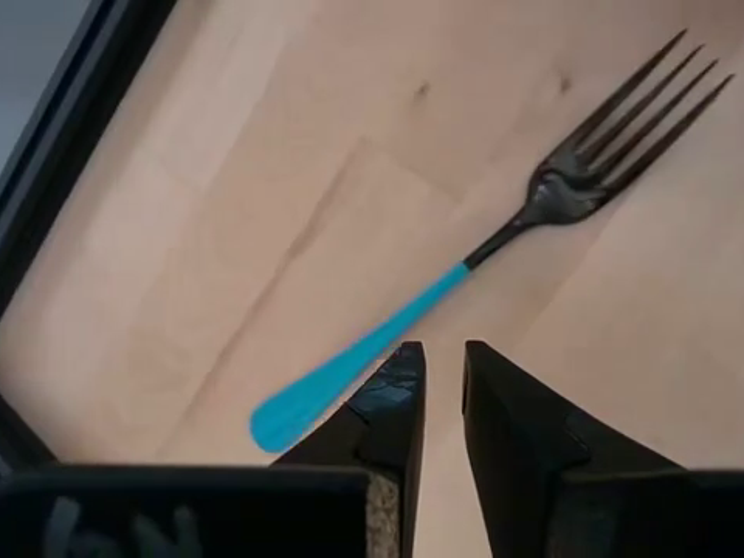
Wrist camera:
Operator: If the fork seen at x=580, y=177 were shoved straight away from the thin blue plastic handle seen at x=284, y=417, which way would it slide in the camera's view, right or left?
A) right
B) left
Robot: A
Operator: In the camera image, is it false that the thin blue plastic handle seen at x=284, y=417 isn't on the fork seen at x=580, y=177's left?
A) yes
B) no
Robot: A
Operator: Rotating the picture 90 degrees counterclockwise, which would sit farther right, the thin blue plastic handle seen at x=284, y=417 or the fork seen at x=580, y=177?
A) the fork
B) the thin blue plastic handle
Robot: B
